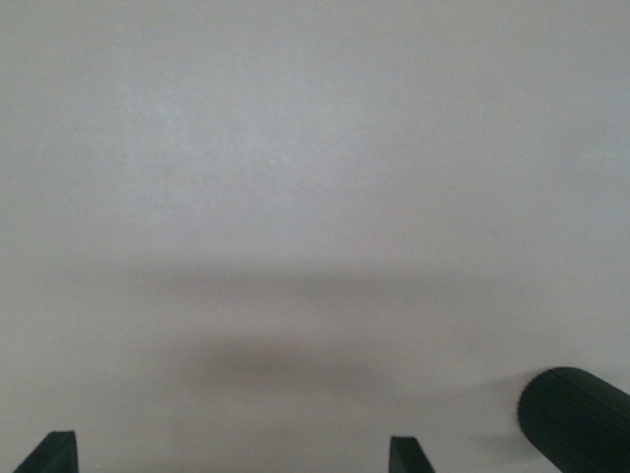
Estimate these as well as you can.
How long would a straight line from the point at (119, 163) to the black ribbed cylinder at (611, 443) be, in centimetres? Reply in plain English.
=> It comes to 48.9 cm.
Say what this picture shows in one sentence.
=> It shows a close view of a mostly bare, light grey surface, with a dark ridged cylinder at the lower right and the tips of a gripper at the bottom.
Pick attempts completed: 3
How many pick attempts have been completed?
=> 3 pick attempts have been completed.
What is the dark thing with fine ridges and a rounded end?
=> A black ribbed cylinder, possibly a handle
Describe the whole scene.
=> A plain, pale grey surface fills most of the view, with soft, blurry shadows across its lower half. A dark, ribbed, rounded object comes in from the right edge near the bottom. Two dark gripper fingertips show along the bottom edge.
